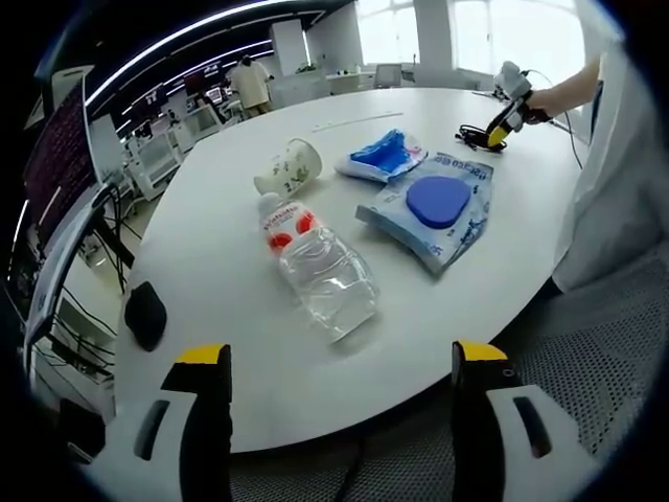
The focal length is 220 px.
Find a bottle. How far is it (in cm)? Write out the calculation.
Location: (326, 272)
Endpoints: (285, 278), (340, 239)
Span in the image = √((340 - 285)² + (278 - 239)²) = 67 px
Actual span ≈ 5.3 cm
Distance from the camera = focal length · actual span / span in the image = 220 · 5.3 / 67 = 17.4 cm
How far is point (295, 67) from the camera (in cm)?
412.3
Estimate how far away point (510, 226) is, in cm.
21.5
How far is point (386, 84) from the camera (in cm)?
241.1
